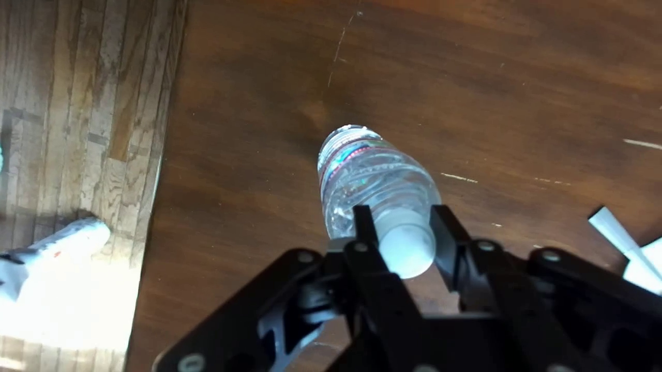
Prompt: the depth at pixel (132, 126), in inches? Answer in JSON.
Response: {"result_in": 45.1}

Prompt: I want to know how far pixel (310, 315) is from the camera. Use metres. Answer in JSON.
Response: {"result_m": 0.119}

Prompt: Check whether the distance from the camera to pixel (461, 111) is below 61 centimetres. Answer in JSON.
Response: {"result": true}

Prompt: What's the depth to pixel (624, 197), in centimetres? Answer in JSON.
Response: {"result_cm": 37.7}

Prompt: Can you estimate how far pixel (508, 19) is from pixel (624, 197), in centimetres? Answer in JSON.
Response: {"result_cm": 21.4}

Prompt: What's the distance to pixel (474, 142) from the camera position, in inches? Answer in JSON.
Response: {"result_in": 14.0}

